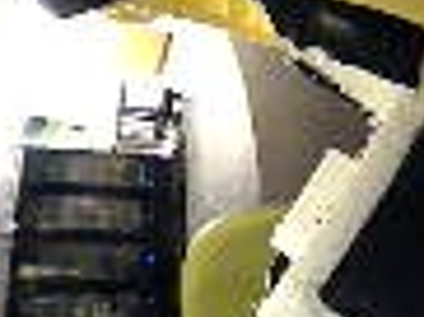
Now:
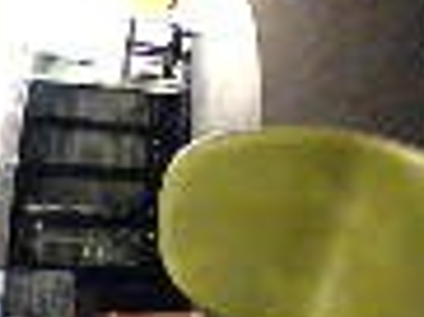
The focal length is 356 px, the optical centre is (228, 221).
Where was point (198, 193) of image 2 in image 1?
[222, 270]
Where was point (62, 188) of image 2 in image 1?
[58, 253]
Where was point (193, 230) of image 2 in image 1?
[218, 307]
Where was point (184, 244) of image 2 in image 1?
out of view
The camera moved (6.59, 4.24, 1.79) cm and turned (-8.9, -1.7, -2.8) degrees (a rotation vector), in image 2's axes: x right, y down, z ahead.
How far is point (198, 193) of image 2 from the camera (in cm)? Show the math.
Match in image 1: (222, 270)
Lens distortion: small
With the camera's turn undone = (222, 270) rotated by (8.9, 1.7, 2.8) degrees = (232, 214)
Disparity in x = 232 − 198 = 34 px
Pixels from centre = 232 − 228 = 4 px
Depth = (focal length × move right − pixels from centre × move ahead) / disparity = (356 × 6.59 − 4 × 1.79) / 34 = (2346.04 − 7.16) / 34 = 2338.88 / 34 = 68.8 cm
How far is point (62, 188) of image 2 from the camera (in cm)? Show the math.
Match in image 1: (58, 253)
Lens distortion: too large to triangulate
Depth by eye ≈ 290.2 cm
